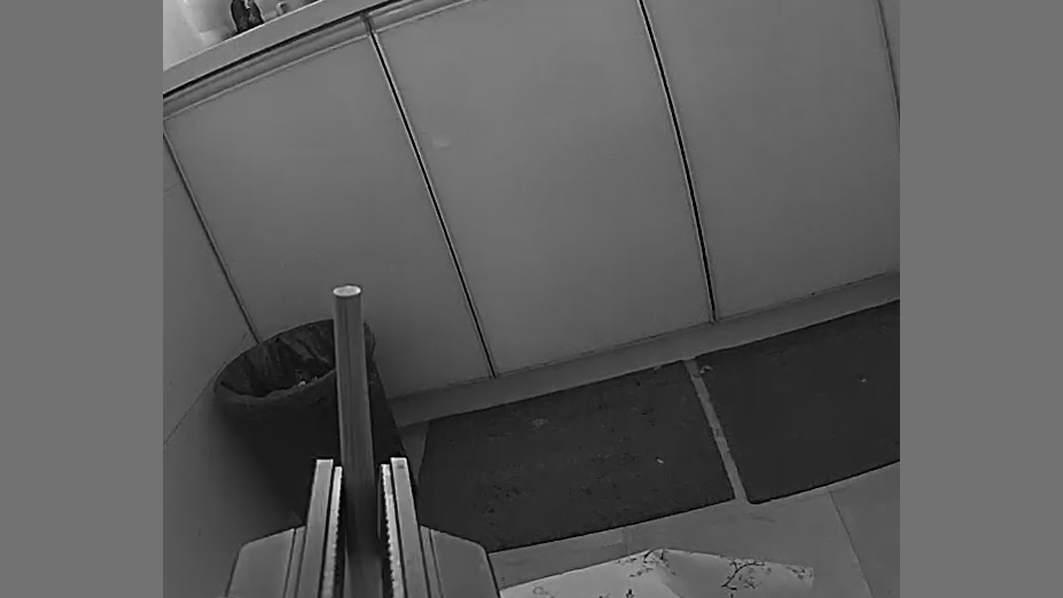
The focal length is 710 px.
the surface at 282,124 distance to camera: 41 in.
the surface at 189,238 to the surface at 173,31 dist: 16 in.
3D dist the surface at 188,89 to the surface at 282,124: 7 in.
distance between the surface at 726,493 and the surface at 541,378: 17 in.
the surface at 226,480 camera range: 40 in.
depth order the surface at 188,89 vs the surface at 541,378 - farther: The surface at 541,378.
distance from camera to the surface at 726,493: 38 in.
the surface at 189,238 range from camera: 42 in.
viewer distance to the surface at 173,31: 44 in.
